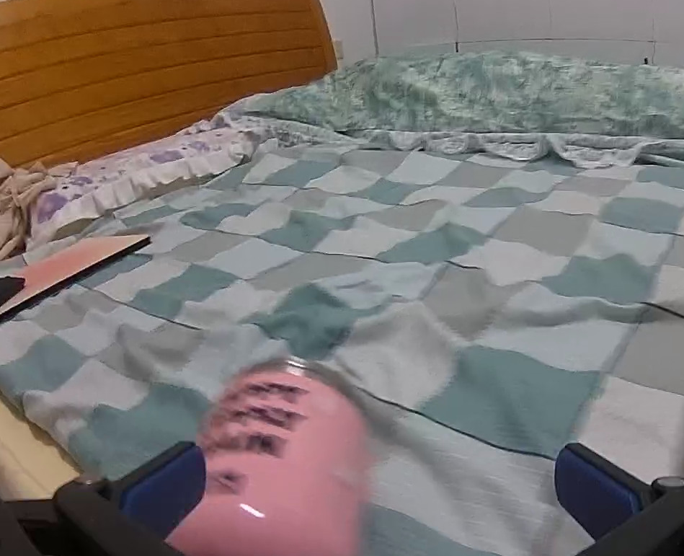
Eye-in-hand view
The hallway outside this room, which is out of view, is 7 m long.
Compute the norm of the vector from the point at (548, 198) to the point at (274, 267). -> 37.4 centimeters
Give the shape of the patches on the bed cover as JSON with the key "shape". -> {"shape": "square"}
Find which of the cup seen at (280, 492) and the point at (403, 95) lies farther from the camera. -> the point at (403, 95)
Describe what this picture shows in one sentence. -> A gripper's two blue-padded fingers are in front of a blurry pink object with dark lettering, on a bed with a green, grey and white checked cover and a wooden headboard.
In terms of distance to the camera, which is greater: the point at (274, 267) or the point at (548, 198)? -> the point at (548, 198)
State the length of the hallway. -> 7 m
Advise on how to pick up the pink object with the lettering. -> Grip it gently around its sides, since it looks rounded and smooth.
